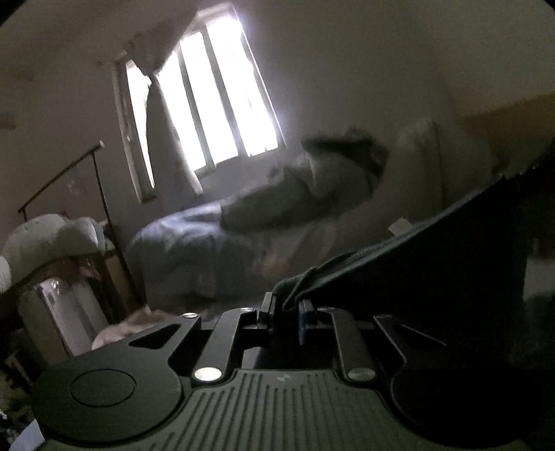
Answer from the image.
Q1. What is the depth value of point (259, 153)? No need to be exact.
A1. 1331 millimeters.

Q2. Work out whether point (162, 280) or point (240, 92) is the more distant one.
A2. Point (240, 92).

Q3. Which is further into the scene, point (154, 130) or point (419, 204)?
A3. Point (154, 130).

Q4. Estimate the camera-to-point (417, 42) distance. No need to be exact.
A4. 1142 millimeters.

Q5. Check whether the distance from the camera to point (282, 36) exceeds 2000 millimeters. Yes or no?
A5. No.

